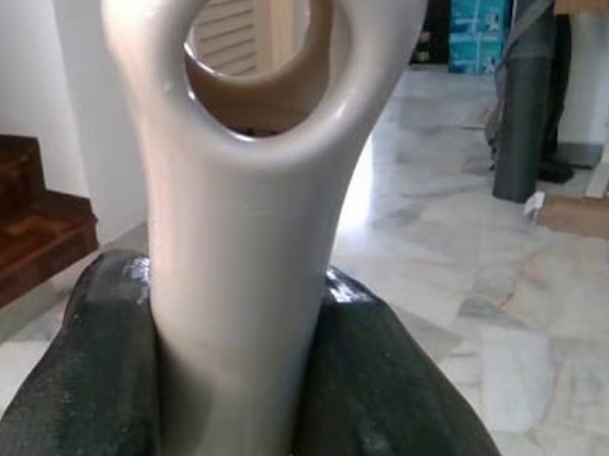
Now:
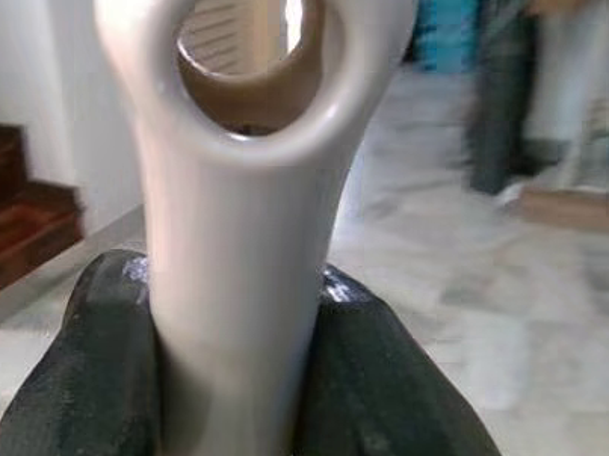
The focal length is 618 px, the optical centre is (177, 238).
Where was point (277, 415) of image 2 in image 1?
on the gripper
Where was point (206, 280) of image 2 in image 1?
moved
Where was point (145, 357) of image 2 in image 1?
on the gripper
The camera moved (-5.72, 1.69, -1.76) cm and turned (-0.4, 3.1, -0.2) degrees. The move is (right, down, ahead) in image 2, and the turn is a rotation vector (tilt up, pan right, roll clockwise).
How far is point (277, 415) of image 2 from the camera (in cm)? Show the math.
In image 1: it moves with the camera, so can't triangulate
Depth: about 7.9 cm
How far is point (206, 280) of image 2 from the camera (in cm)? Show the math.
In image 1: it moved, so can't triangulate
Depth: about 6.6 cm
